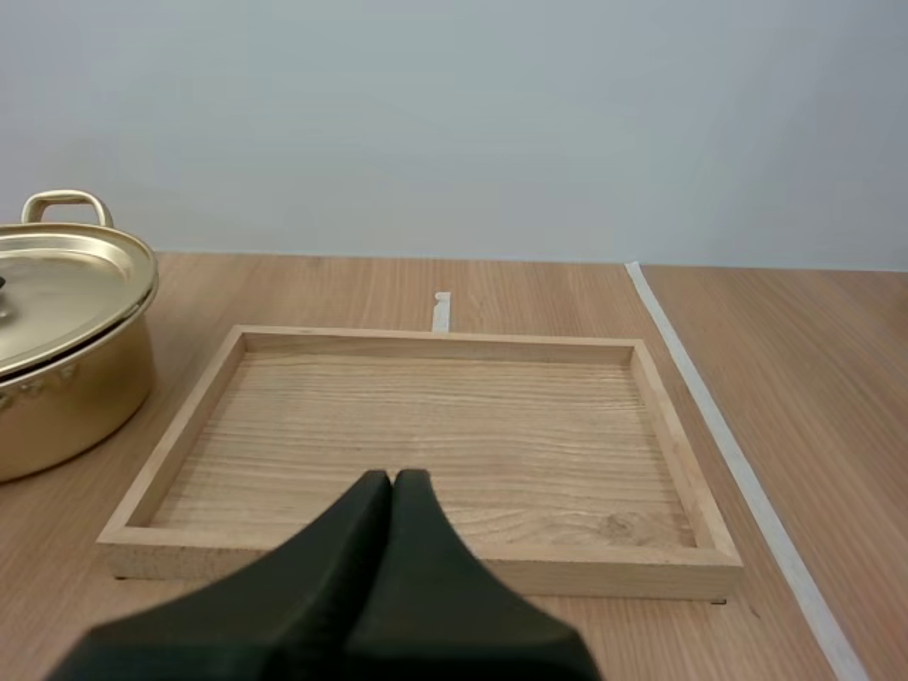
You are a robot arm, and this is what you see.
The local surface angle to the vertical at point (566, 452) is 90 degrees.
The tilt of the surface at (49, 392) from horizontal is 75 degrees.
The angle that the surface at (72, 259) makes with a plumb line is 82 degrees.
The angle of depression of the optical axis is 35 degrees.
